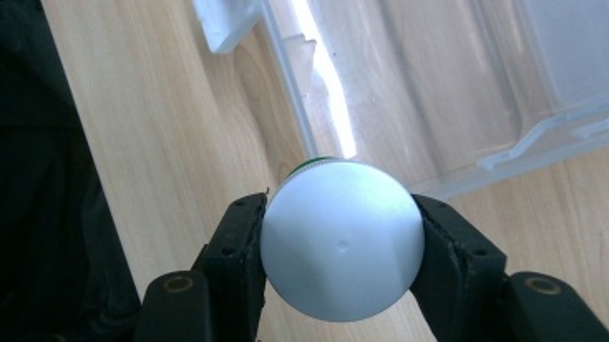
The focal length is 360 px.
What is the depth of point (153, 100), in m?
0.275
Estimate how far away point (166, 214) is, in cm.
27.2
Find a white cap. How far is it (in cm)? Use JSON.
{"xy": [342, 234], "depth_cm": 8.5}
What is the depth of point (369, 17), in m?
0.285
